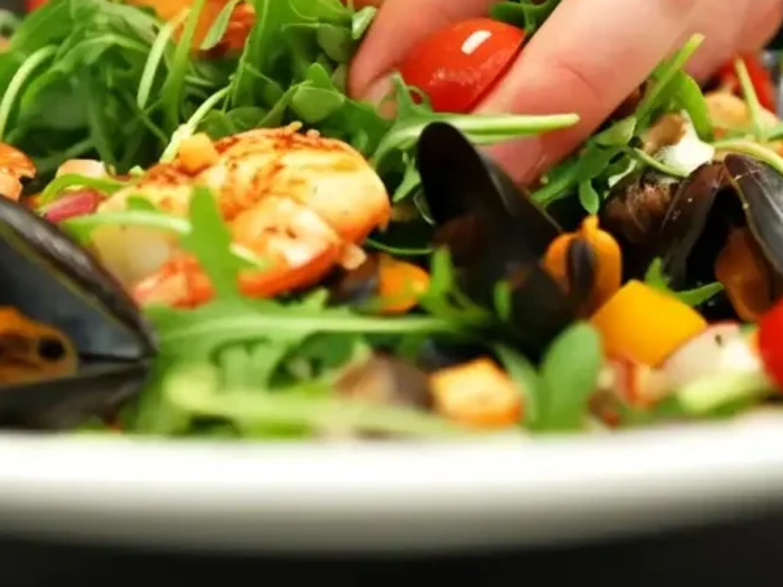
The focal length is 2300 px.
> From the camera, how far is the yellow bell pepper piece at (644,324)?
By my estimate, the yellow bell pepper piece at (644,324) is 37.5 cm from the camera.
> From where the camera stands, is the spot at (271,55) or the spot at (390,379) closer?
Looking at the spot at (271,55) and the spot at (390,379), the camera sits closer to the spot at (390,379).
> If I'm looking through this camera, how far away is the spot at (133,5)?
The camera is separated from the spot at (133,5) by 50.2 cm.
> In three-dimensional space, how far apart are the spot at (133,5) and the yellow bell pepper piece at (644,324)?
The yellow bell pepper piece at (644,324) lies at a distance from the spot at (133,5) of about 16.7 cm.
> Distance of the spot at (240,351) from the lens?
From where the picture was taken, the spot at (240,351) is about 35.5 cm away.
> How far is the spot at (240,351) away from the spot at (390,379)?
Going straight from the spot at (240,351) to the spot at (390,379) covers 2.4 cm.
